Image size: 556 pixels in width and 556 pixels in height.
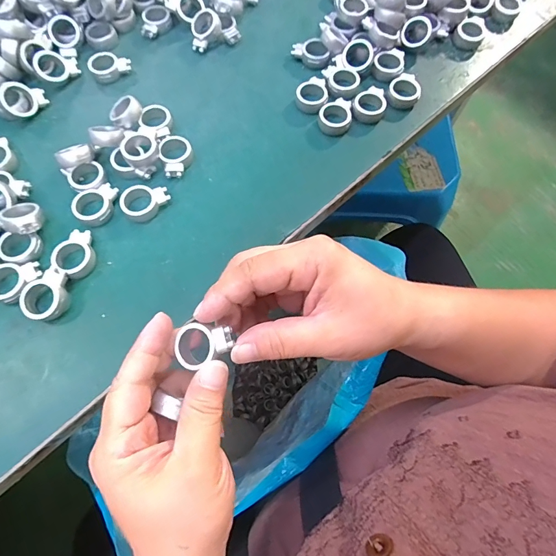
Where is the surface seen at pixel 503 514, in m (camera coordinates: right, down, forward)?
(0.100, 0.105, 0.163)

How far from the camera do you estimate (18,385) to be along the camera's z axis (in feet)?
0.728

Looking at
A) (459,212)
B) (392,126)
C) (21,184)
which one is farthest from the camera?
(459,212)

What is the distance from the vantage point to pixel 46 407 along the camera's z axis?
0.218 meters

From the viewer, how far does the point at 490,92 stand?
1230 millimetres

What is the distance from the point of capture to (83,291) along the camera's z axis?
0.245 m

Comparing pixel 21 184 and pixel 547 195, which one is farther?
pixel 547 195

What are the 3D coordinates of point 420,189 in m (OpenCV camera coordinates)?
(0.223, -0.138, 0.574)

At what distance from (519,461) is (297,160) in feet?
0.766

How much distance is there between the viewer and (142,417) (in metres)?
0.188

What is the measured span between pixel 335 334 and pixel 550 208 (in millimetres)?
1244

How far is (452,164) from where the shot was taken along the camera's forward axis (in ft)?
1.932

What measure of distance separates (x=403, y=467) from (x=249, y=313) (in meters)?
0.123

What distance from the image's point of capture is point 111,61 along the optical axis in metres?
0.313

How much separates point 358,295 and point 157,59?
0.284m

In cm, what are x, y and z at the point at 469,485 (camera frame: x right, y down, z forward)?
(9.4, 10.1, 17.9)

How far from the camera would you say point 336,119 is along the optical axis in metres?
0.292

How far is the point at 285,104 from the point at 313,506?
312 mm

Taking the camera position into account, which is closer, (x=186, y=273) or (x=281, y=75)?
(x=186, y=273)

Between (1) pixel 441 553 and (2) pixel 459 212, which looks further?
(2) pixel 459 212

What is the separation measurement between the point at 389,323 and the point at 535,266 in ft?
3.607

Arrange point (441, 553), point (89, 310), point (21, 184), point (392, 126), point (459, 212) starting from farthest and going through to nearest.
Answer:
point (459, 212), point (392, 126), point (21, 184), point (89, 310), point (441, 553)

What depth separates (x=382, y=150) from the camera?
29.2 centimetres
